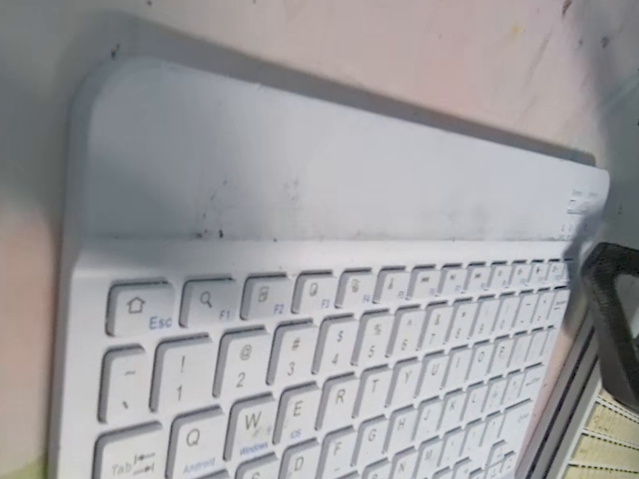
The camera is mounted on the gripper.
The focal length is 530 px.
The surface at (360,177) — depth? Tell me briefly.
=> Close to 14.2 centimetres.
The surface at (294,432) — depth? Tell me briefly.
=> Close to 14.6 centimetres.
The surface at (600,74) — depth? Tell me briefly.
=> Close to 24.0 centimetres.
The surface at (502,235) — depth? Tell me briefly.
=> Close to 21.3 centimetres.
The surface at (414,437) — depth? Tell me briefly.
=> Close to 20.4 centimetres.
